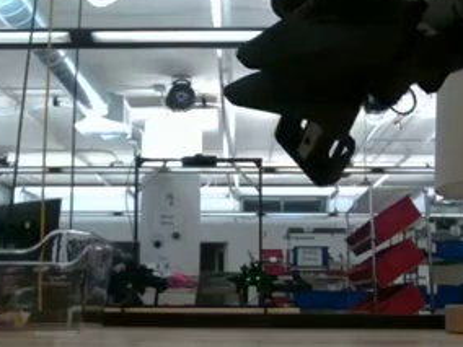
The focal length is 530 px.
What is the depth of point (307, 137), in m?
0.35
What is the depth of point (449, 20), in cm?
29.7
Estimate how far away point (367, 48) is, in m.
0.26
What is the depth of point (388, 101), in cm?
30.9
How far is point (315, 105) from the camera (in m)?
0.28
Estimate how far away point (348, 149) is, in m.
0.33
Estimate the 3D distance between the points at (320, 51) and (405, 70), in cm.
6.5
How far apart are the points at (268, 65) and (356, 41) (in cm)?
4.3
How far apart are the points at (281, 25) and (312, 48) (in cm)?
2.1
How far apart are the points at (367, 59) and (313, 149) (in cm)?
9.9
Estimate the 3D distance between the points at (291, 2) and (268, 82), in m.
0.09
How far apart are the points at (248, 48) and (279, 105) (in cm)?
3.6
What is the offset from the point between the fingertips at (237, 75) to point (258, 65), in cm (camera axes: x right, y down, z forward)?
1.0, -0.2, -0.8
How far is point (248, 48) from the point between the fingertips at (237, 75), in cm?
1.4
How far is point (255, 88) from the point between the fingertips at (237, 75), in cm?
1.5
